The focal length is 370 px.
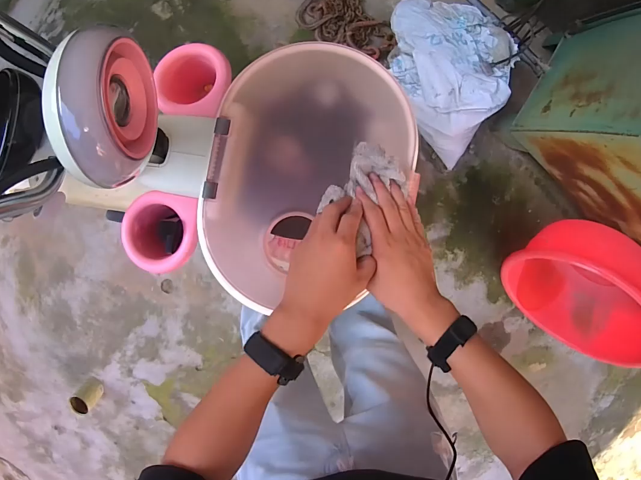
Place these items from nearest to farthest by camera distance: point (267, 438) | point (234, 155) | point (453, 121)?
point (234, 155) < point (267, 438) < point (453, 121)

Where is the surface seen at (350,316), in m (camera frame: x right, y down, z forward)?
(0.079, 0.198, 0.950)

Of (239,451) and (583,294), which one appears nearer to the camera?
(239,451)

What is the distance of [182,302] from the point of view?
1.218 m

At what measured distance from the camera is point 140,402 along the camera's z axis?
4.229 ft

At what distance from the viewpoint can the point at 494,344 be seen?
1316 mm

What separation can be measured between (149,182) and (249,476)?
0.464 meters

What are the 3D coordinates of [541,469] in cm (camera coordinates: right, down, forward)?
(21.8, 20.6, 25.5)

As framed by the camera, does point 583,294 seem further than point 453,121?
Yes

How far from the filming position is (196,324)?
1.233m

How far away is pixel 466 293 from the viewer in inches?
49.21

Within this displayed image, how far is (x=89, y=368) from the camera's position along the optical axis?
4.153ft

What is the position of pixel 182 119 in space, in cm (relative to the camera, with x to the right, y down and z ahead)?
(-18.4, -17.0, 46.3)

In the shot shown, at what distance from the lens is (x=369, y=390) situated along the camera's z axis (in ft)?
2.076

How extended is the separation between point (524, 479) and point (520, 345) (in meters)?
1.247

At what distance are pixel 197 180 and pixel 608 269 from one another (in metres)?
0.888

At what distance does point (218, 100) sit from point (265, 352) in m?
0.343

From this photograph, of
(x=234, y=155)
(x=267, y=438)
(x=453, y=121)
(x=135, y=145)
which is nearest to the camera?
(x=135, y=145)

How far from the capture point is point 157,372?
1269mm

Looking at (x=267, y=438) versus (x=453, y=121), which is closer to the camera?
(x=267, y=438)

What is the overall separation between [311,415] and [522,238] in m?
1.032

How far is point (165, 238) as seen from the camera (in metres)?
0.479

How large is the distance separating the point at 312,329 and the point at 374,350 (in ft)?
1.327
